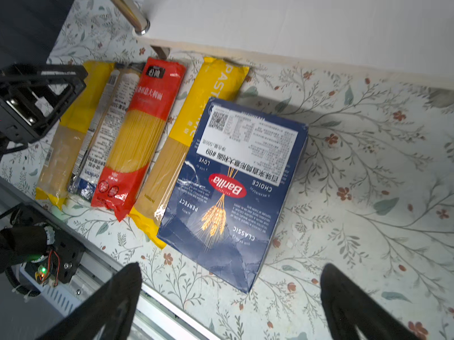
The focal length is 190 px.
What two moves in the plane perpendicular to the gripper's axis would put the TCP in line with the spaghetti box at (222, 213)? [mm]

8 to the left and 66 down

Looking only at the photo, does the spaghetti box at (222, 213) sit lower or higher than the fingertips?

higher

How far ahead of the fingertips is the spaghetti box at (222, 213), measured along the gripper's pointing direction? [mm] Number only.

123

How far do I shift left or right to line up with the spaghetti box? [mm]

8 to the left

